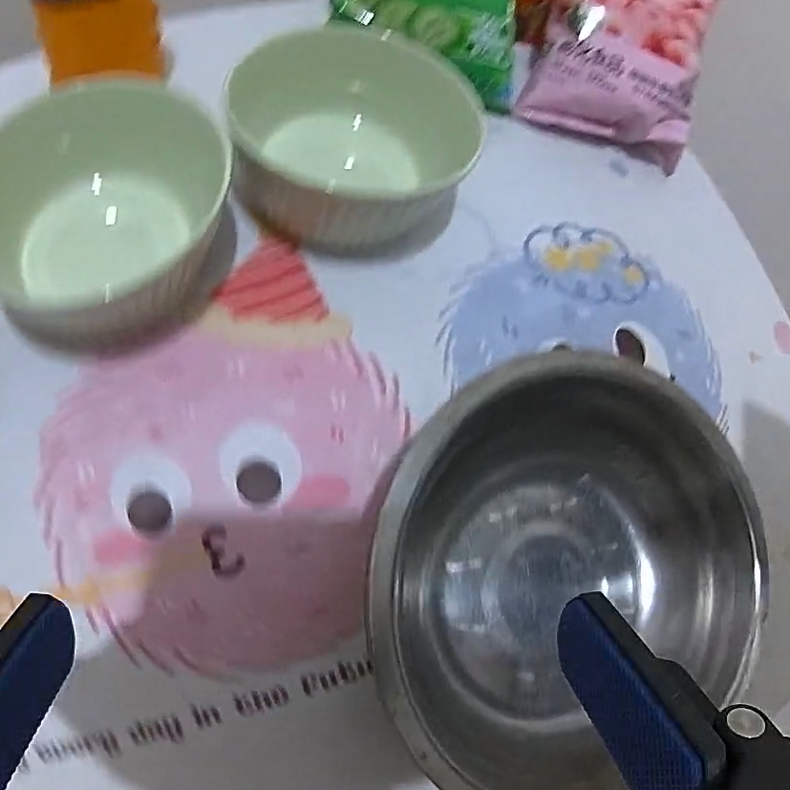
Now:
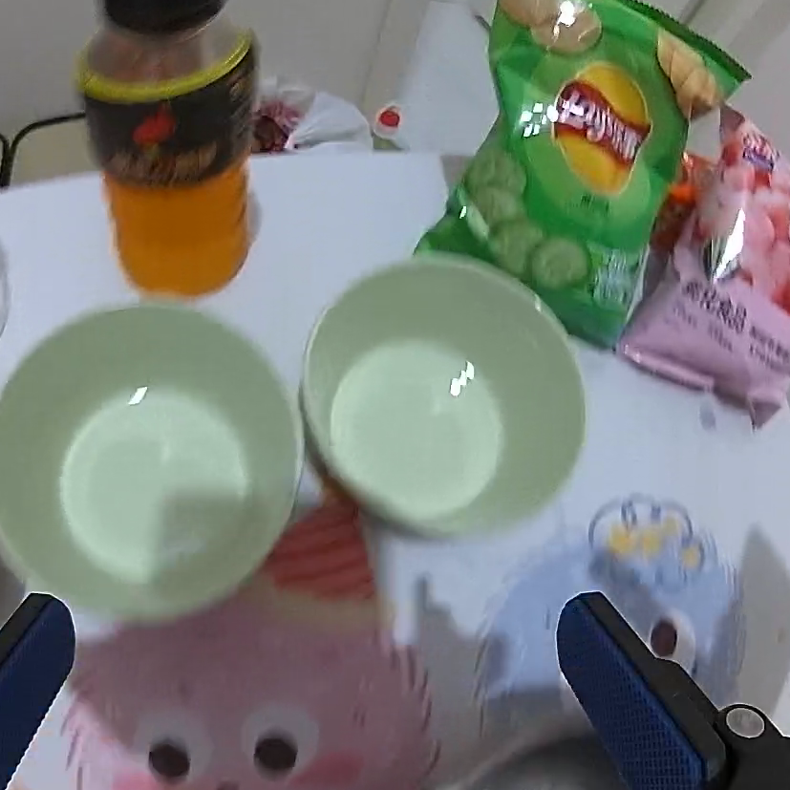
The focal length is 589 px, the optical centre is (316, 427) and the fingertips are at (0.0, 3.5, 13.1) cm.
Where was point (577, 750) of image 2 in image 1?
[570, 437]
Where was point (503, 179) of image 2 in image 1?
out of view
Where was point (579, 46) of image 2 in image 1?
out of view
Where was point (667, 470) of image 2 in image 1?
[589, 205]
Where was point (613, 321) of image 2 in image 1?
[498, 80]
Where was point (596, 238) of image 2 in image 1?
[461, 3]
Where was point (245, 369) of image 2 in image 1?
[173, 122]
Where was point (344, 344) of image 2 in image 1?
[258, 107]
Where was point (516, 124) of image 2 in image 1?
out of view
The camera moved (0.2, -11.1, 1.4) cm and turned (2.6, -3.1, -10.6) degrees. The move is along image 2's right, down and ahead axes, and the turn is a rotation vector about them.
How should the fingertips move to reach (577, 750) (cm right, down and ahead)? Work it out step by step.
Match in image 1: (570, 437)
Lens distortion: too large to triangulate
Depth by eye ≈ 22.2 cm
Right of the camera ≈ 12.0 cm
Down from the camera ≈ 14.9 cm
Offset = (right, down, depth) - fingertips = (12.0, 14.9, 22.2) - (0.0, 3.5, 13.1) = (12.0, 11.4, 9.1) cm
If I closed now, would that point be between the fingertips? no
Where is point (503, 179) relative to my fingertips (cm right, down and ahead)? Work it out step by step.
Match in image 1: out of view, so can't triangulate
Depth by eye ≈ 23.4 cm
Right of the camera ≈ 8.3 cm
Down from the camera ≈ -10.9 cm
Offset = (right, down, depth) - fingertips = (8.3, -10.9, 23.4) - (0.0, 3.5, 13.1) = (8.3, -14.4, 10.3) cm
If I closed now, would that point be between the fingertips? no
